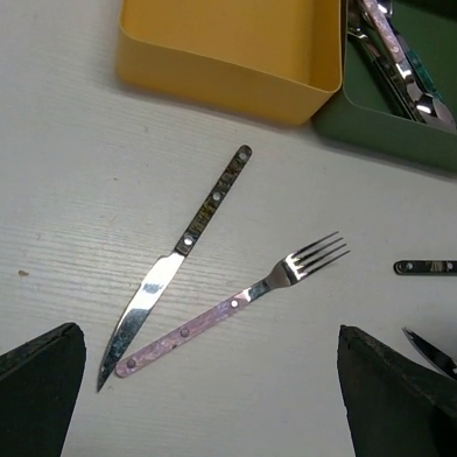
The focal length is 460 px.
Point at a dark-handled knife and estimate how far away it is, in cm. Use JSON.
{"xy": [168, 265], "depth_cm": 36.4}
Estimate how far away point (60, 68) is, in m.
0.369
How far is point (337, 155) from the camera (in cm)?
43.3
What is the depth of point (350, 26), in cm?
45.6
